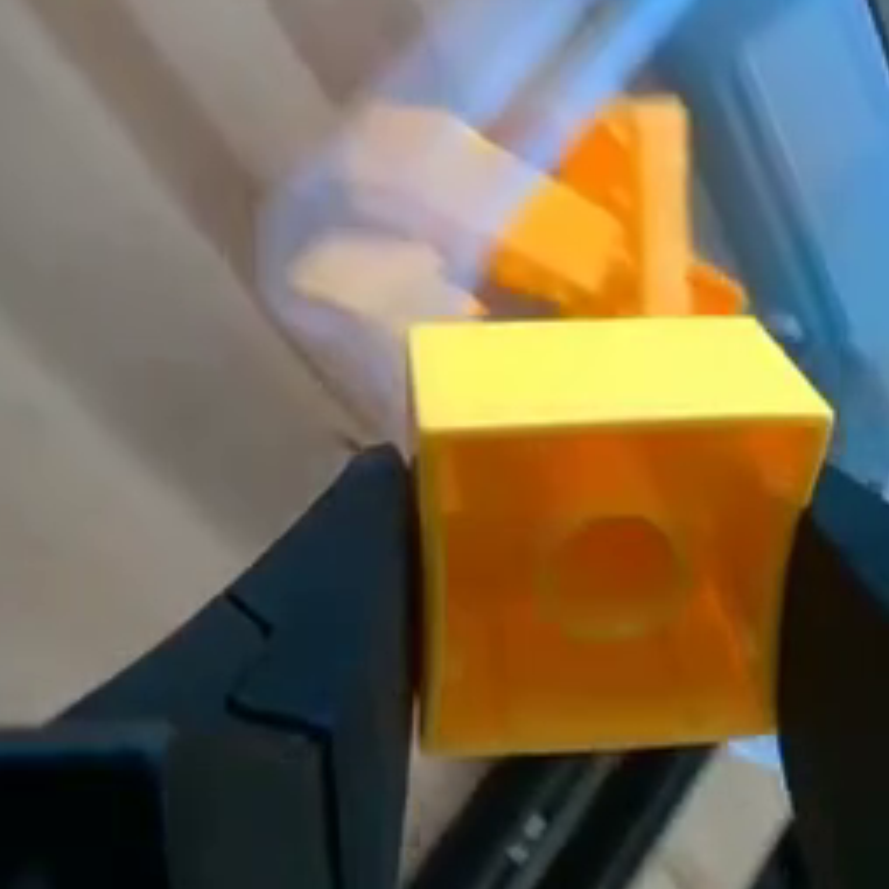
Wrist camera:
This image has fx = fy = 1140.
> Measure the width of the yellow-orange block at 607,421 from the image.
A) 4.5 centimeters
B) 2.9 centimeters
B)
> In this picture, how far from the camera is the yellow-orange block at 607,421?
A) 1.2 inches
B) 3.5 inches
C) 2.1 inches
B)
